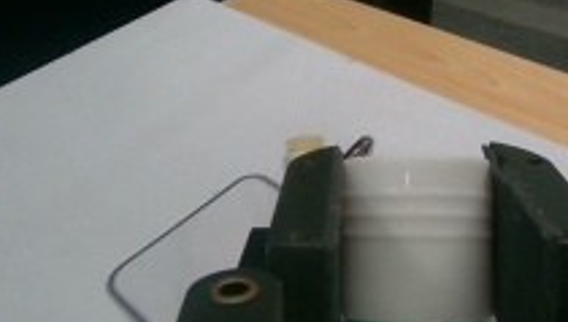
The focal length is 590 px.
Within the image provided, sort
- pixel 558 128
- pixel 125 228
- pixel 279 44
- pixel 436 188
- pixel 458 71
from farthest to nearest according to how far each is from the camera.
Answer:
pixel 279 44, pixel 458 71, pixel 558 128, pixel 125 228, pixel 436 188

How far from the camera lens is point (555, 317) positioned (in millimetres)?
67

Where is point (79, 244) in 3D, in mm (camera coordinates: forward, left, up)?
(341, 111, -46)

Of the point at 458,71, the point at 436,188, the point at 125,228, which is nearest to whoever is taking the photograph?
the point at 436,188

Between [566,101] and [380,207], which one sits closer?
[380,207]

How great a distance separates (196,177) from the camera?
368 mm

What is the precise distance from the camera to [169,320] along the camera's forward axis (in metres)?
0.291

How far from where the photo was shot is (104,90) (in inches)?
17.94

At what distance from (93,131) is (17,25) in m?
0.340

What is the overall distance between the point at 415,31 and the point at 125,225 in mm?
289

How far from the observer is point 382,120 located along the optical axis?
37.8cm

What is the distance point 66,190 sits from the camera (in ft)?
1.236

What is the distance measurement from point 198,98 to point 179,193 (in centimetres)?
9.5

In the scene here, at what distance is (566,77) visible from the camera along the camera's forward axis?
0.412 m

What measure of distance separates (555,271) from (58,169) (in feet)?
1.220

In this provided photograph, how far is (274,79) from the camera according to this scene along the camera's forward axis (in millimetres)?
434

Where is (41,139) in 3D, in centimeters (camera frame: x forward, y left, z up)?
(42.1, 16.1, 1.5)

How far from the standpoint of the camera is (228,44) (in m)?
0.480

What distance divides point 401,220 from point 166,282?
0.784 ft

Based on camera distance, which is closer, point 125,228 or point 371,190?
point 371,190

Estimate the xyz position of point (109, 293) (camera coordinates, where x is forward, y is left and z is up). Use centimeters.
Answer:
(31.1, 8.7, -6.7)

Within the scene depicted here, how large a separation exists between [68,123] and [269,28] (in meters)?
0.171

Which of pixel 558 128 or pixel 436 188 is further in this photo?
pixel 558 128
